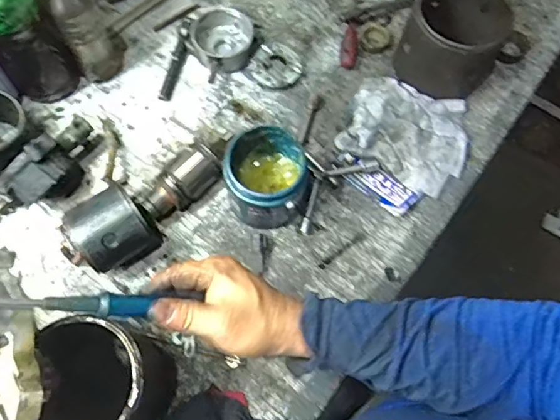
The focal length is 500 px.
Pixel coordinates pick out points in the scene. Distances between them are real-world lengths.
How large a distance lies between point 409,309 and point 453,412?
88 mm

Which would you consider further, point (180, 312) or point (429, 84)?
point (429, 84)

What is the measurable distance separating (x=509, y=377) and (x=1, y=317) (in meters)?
0.382

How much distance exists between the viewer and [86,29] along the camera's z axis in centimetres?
58.7

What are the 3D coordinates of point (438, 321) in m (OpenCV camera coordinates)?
(0.131, 0.092, 0.416)

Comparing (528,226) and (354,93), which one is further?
(528,226)

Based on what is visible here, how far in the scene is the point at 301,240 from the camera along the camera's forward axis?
606 mm

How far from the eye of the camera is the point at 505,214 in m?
1.570

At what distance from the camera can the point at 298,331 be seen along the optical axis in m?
0.419

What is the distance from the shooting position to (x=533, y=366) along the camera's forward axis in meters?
0.384

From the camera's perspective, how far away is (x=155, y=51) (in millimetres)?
689

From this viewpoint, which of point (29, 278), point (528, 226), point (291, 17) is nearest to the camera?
point (29, 278)

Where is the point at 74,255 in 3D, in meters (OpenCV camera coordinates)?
(-0.215, 0.048, 0.524)

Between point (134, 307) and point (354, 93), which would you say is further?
point (354, 93)

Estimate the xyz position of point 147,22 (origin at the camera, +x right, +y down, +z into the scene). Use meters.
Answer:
(-0.192, -0.272, 0.707)

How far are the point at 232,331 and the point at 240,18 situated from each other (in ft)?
1.481

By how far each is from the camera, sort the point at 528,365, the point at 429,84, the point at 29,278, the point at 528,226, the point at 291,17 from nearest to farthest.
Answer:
the point at 528,365 → the point at 29,278 → the point at 429,84 → the point at 291,17 → the point at 528,226

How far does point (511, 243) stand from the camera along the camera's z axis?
1.545 meters

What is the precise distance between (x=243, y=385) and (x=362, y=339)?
189 mm

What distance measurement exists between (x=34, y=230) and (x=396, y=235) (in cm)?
44.0

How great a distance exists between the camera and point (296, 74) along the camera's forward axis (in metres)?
0.669

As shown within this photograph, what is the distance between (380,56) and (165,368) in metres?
0.498

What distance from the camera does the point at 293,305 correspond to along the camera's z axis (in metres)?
0.439
